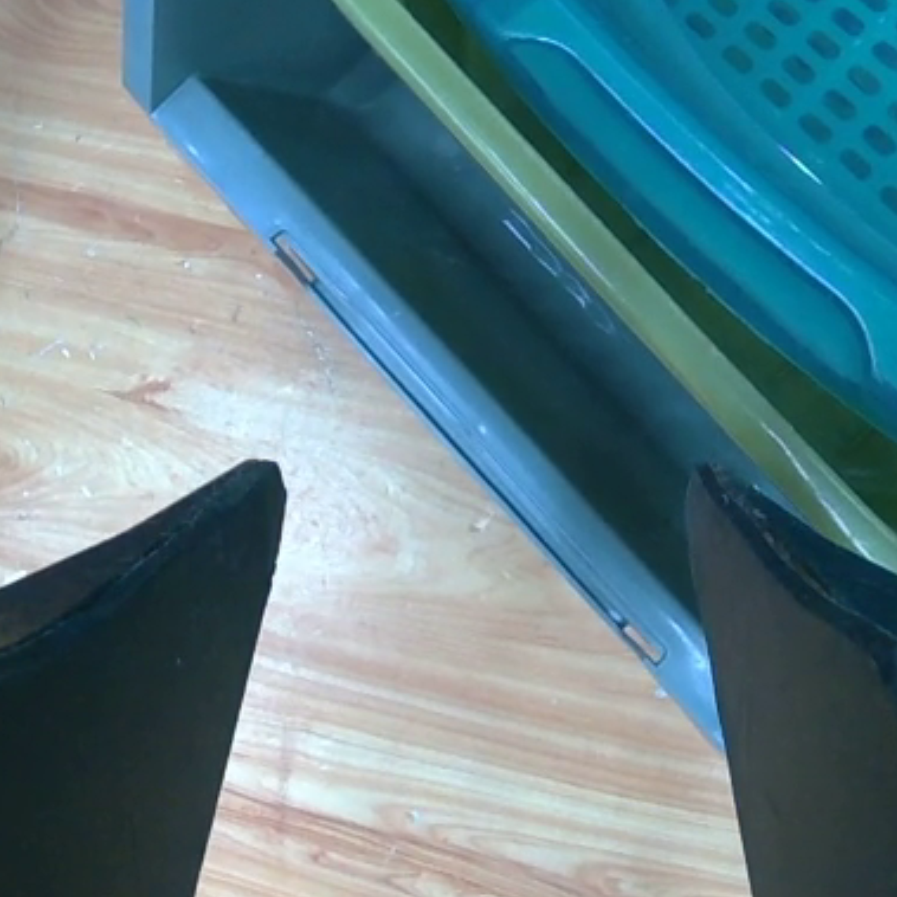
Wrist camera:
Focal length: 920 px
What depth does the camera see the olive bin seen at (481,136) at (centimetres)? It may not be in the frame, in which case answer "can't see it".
The z-distance from the camera to the olive bin seen at (481,136) is 16.6 centimetres.
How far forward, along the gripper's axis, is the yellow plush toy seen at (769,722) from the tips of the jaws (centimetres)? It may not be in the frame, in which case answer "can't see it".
can't see it
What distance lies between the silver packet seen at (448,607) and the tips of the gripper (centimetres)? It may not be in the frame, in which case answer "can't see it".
can't see it
